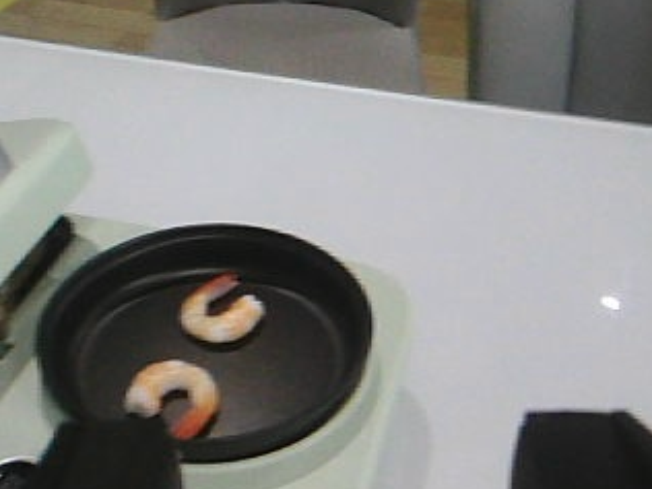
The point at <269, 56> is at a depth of 64 in.
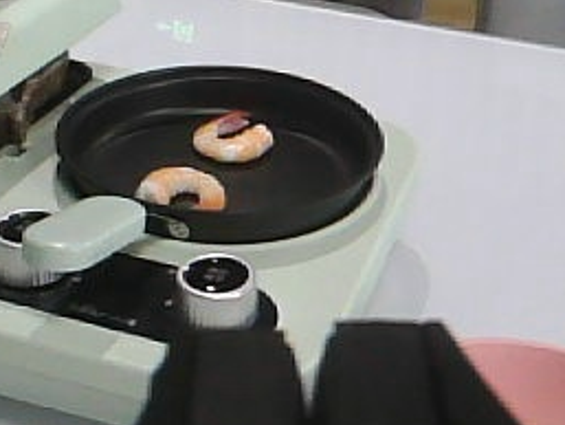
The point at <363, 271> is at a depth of 19 in.
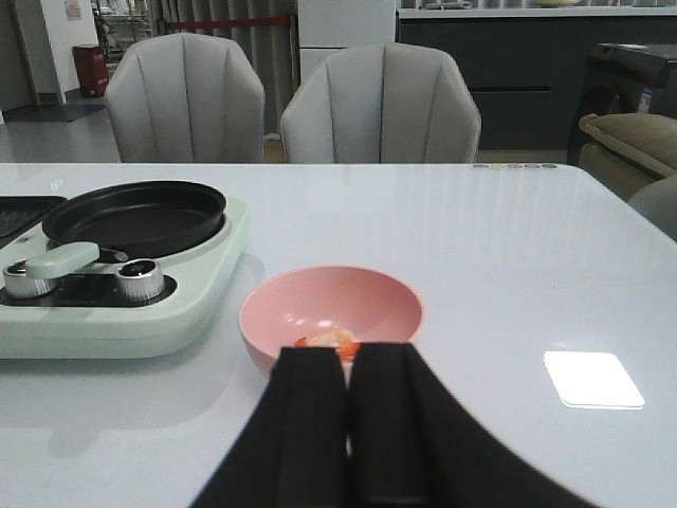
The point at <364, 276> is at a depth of 17 in.
